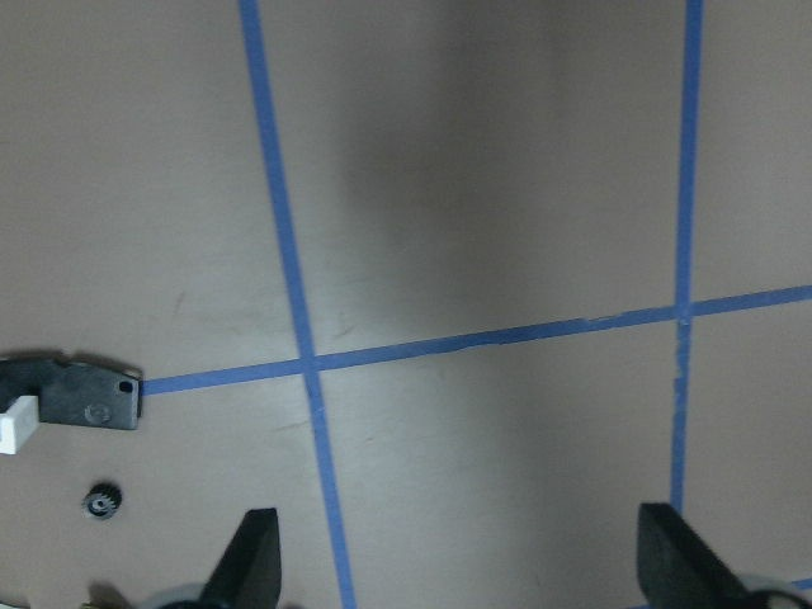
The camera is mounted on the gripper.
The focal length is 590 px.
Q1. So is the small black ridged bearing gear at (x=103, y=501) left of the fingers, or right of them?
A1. Left.

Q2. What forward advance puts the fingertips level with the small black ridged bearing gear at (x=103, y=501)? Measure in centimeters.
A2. Close to 21.0 cm.

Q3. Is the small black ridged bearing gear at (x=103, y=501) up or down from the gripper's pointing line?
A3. Shift down.

